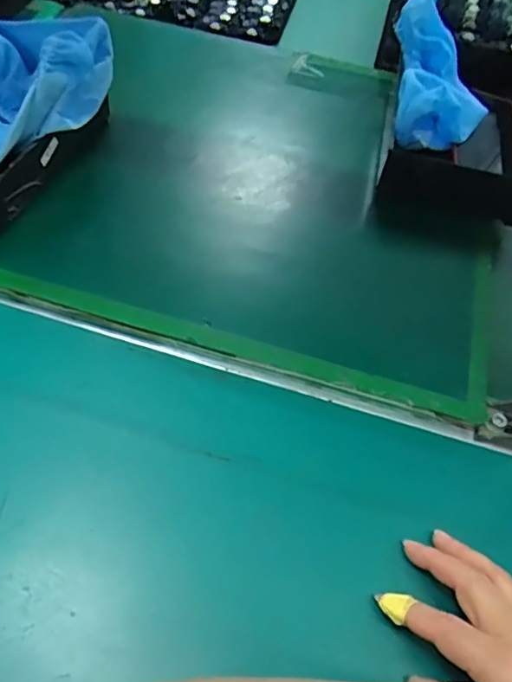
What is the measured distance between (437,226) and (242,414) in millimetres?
286

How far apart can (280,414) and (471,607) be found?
187mm

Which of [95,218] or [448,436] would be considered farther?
[95,218]

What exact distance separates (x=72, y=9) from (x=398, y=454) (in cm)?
72.0

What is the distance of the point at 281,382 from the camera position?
0.463m

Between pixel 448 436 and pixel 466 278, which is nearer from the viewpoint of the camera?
pixel 448 436

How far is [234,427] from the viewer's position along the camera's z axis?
0.445 metres

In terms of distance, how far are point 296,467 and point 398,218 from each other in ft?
0.924

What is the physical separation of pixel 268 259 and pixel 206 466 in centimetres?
22.3

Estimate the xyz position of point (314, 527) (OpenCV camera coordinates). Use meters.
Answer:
(0.042, 0.135, 0.408)

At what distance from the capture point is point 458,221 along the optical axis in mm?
578

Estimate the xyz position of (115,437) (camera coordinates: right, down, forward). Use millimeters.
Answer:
(-108, 74, 433)

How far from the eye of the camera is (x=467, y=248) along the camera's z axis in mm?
567

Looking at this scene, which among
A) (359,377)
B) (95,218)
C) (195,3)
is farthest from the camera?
(195,3)

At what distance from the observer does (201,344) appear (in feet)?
1.541

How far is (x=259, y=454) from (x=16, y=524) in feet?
0.590

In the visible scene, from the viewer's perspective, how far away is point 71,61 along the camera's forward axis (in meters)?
0.482

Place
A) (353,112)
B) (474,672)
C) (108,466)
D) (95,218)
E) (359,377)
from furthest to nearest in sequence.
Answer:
(353,112), (95,218), (359,377), (108,466), (474,672)

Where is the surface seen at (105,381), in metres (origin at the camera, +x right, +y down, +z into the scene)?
(-0.123, 0.033, 0.458)

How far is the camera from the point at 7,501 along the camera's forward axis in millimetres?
396

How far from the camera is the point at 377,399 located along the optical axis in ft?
1.487

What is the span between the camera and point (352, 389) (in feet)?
1.504

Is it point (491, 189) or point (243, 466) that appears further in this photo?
point (491, 189)
